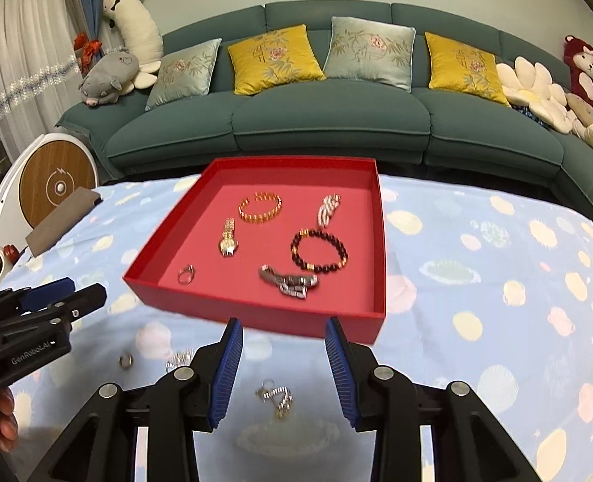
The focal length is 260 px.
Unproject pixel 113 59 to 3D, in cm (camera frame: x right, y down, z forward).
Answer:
(-93.9, -98.9, 88.1)

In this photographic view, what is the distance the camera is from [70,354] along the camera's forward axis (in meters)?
0.195

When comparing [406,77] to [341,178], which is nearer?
[341,178]

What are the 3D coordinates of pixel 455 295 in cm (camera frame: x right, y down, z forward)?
(15.9, 5.1, 22.4)

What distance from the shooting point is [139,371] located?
0.190 metres

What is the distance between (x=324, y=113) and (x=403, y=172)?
41.9cm

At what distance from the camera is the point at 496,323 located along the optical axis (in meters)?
0.193

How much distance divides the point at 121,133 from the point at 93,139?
0.588 feet

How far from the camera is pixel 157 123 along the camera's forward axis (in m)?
0.932

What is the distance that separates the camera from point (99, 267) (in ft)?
0.973

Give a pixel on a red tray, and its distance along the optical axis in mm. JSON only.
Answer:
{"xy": [265, 315], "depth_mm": 193}

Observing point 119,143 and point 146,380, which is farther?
point 119,143

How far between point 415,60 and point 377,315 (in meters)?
1.327

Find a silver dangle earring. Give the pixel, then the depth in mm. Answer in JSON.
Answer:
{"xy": [277, 398], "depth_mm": 174}

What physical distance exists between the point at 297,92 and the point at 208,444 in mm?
1041

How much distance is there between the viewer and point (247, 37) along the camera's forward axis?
44.32 inches

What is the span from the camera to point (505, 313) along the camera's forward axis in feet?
0.649

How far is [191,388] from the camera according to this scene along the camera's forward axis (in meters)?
0.067

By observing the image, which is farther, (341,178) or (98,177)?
(98,177)
